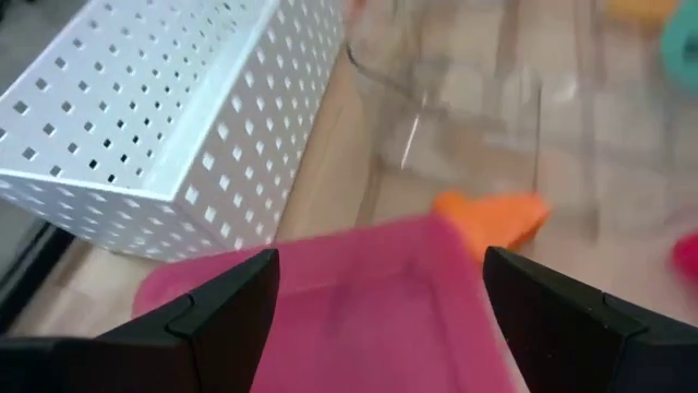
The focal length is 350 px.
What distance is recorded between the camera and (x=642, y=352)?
0.054 metres

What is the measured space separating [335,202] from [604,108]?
24.9 cm

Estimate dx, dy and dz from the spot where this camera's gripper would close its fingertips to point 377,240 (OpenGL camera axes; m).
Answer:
(0.006, -0.005, -0.105)

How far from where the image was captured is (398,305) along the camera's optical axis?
0.242 m

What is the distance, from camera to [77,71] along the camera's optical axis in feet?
0.816

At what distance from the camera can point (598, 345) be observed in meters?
0.063

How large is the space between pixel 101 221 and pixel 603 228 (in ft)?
1.104

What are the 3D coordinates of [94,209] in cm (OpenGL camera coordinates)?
(-14.4, -0.5, -19.6)

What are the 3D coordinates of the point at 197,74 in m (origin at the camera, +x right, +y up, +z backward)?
(-0.162, 0.131, -0.368)

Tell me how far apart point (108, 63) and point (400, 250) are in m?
0.263

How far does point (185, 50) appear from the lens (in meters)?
0.348

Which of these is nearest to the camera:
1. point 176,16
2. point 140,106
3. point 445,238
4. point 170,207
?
point 170,207

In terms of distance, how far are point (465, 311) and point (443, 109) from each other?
18.2 centimetres

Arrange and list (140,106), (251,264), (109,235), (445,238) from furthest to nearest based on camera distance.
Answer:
(140,106), (109,235), (445,238), (251,264)

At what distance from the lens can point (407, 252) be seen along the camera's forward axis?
0.782 ft

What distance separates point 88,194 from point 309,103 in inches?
7.24

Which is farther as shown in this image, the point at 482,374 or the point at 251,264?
the point at 482,374

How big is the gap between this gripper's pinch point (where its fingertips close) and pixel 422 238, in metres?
0.117

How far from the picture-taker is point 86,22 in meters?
0.250

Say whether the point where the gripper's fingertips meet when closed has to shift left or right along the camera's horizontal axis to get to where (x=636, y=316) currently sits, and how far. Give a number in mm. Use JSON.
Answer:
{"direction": "right", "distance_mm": 41}

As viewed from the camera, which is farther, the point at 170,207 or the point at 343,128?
the point at 343,128

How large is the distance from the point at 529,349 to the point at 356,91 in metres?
0.304

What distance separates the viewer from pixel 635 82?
1.039ft

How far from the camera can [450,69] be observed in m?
0.350

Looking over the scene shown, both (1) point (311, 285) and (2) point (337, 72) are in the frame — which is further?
(2) point (337, 72)

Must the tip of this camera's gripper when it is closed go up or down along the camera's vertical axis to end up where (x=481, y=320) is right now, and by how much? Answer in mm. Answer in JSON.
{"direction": "down", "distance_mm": 53}

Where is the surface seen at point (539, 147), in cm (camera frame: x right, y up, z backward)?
(15.7, 4.4, -29.4)
